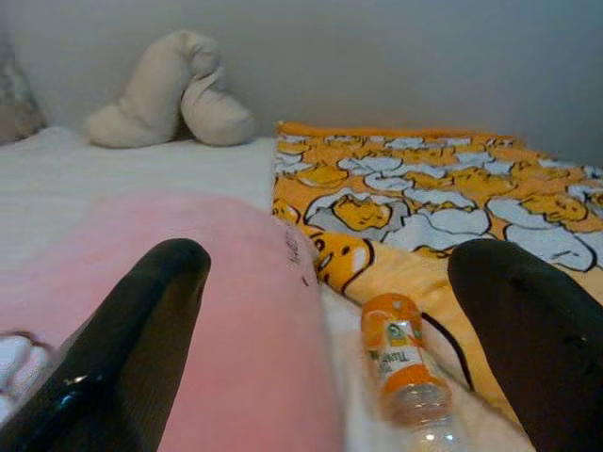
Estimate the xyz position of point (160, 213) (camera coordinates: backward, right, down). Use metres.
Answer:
(-0.314, -0.113, -0.010)

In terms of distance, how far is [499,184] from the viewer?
800 mm

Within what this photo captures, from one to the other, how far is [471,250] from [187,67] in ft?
3.65

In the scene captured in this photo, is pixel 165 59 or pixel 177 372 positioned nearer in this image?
pixel 177 372

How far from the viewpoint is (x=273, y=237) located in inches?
12.93

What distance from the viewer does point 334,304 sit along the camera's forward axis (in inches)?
16.76

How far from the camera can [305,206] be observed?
2.211 ft

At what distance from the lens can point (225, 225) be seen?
31.3 centimetres

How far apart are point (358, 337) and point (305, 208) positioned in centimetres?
32.9

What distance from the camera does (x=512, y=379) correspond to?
0.265 feet

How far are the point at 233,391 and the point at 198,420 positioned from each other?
0.071 feet

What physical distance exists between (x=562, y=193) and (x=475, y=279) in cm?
80.7

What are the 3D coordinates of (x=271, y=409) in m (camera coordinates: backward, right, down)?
(-0.184, -0.013, 0.087)

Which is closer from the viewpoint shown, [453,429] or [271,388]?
[271,388]

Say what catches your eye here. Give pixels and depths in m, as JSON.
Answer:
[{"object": "pink pillow", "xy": [255, 320], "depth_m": 0.227}, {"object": "yellow patterned blanket", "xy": [451, 221], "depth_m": 0.626}, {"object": "small bottle", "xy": [403, 376], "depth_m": 0.287}]

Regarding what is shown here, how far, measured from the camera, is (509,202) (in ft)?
2.31

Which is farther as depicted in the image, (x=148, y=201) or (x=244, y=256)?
(x=148, y=201)

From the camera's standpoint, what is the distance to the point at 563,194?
2.424ft
